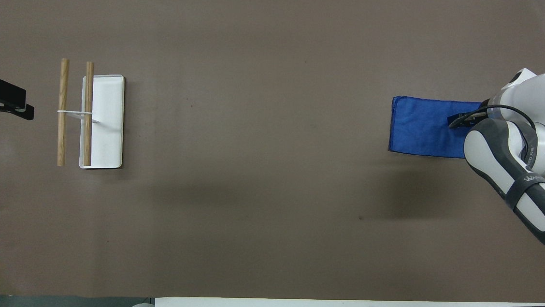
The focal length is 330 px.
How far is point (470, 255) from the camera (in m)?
0.827
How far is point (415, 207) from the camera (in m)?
0.840
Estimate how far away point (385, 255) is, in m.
0.831
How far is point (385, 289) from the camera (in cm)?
81.8
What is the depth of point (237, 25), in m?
0.881
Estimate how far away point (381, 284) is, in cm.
81.8
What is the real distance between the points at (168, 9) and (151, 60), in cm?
14.5
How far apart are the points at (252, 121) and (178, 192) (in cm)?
26.2
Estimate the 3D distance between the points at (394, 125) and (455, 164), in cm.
18.5
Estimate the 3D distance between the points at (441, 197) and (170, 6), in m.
0.871
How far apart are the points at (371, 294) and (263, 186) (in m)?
0.381
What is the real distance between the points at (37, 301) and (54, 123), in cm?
125.1
